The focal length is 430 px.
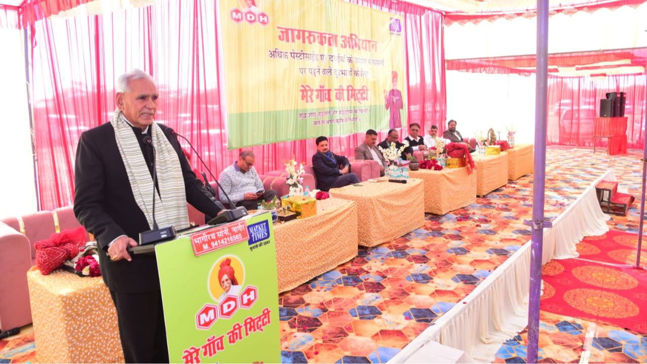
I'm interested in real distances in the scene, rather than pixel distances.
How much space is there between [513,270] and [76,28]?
157 inches

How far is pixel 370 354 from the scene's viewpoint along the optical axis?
255cm

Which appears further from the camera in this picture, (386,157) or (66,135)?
(386,157)

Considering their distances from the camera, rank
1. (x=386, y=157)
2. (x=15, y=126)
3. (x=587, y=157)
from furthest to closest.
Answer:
(x=587, y=157)
(x=386, y=157)
(x=15, y=126)

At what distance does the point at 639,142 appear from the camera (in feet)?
43.8

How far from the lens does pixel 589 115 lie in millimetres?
14367

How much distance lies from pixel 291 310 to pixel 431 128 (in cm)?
546

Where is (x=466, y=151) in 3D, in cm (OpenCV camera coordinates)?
(191, -41, 581)

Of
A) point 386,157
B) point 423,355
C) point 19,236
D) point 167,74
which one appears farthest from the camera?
point 386,157

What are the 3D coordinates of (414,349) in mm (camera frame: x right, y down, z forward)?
(438, 807, 2098)

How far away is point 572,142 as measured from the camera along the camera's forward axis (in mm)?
14859

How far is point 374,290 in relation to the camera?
3447 millimetres

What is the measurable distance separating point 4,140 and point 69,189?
614mm

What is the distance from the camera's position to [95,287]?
2.21 metres

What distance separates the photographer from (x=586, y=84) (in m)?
14.3

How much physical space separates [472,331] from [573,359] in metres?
0.56

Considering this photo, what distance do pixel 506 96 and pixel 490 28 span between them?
715 cm

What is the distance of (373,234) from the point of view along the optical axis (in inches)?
172

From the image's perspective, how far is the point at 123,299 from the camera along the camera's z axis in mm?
1496

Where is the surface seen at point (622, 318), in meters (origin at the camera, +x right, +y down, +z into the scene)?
(2.07, 0.94, 3.00)

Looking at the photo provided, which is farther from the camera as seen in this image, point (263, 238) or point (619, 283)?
point (619, 283)

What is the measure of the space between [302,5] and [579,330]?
4483 millimetres

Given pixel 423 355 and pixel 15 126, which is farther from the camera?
pixel 15 126
